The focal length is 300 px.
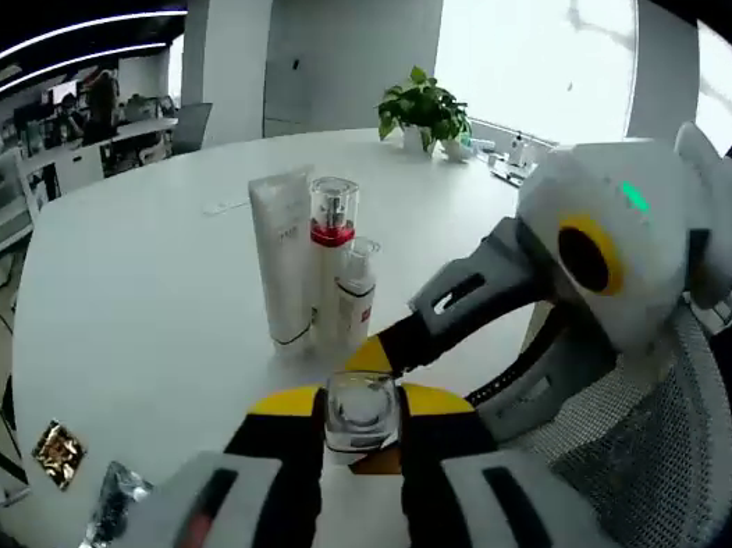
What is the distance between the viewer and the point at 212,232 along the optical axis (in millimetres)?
466

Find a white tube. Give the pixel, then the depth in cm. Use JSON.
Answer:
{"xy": [280, 256], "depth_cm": 20.8}

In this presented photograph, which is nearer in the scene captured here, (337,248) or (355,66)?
(337,248)

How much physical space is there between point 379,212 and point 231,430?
0.506 m

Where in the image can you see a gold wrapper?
[57, 452]

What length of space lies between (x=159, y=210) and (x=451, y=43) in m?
2.625

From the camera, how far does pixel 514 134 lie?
1983 mm

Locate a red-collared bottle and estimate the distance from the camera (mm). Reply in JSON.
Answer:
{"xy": [330, 241], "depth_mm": 245}

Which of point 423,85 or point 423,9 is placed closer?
point 423,85

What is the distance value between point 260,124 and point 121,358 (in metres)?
3.171

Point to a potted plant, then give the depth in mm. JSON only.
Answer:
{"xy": [423, 111], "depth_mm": 1016}

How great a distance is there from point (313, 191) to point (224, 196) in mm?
469

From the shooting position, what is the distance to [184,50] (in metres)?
1.997

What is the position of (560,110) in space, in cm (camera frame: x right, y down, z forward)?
(153.8, -124.3, 166.0)

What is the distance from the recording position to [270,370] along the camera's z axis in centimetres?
27.1

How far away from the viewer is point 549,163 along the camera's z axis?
0.070 meters

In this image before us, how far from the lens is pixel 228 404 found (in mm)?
230

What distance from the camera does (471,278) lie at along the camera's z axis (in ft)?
0.424

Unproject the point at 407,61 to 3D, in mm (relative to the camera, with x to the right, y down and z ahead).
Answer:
(397, -1972, 2209)

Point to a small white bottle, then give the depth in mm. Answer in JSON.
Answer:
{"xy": [356, 303], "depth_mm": 263}

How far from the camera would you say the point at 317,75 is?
2.788 metres

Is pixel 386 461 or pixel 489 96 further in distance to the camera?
pixel 489 96
